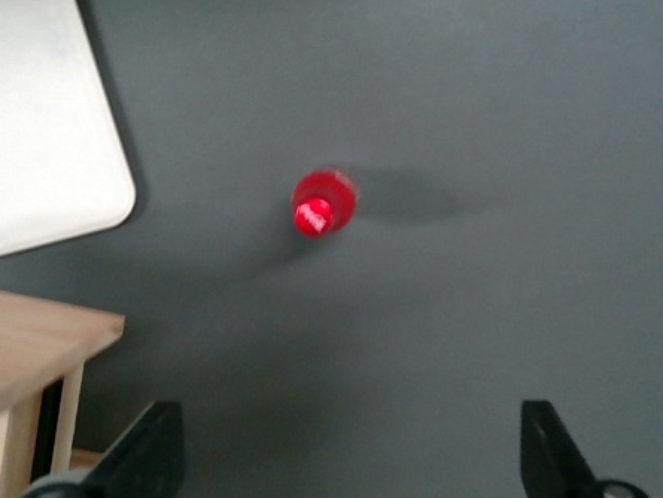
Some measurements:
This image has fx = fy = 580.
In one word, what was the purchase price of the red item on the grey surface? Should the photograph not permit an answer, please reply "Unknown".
Unknown
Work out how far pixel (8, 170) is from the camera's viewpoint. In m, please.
Pixel (8, 170) sits about 0.599 m away.
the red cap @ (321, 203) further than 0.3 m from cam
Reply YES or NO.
YES
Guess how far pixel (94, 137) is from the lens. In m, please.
That's 0.587 m.
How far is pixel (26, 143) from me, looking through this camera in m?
Estimated at 0.593 m.
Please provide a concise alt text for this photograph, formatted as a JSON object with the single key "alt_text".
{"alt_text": "A red bottle standing on a dark grey surface, with a white rounded-corner object and a light wooden structure at the left."}
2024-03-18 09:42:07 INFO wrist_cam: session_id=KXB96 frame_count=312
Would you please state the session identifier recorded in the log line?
The recorded session identifier is KXB96.
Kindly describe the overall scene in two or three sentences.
The photograph looks down upon a plain grey surface on which a red bottle with a red top stands, casting soft shadows. Part of a white, flat object with a rounded corner enters at the upper left, and part of a light wooden structure appears at the lower left. Two dark gripper fingers are visible along the bottom edge.
